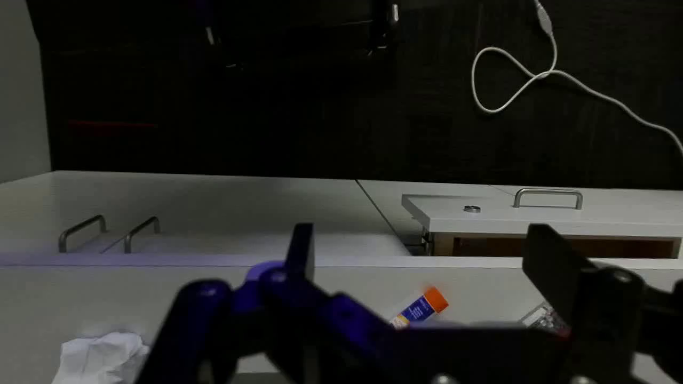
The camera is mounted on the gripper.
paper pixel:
column 102, row 357
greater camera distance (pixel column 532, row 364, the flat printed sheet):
No flat printed sheet in view.
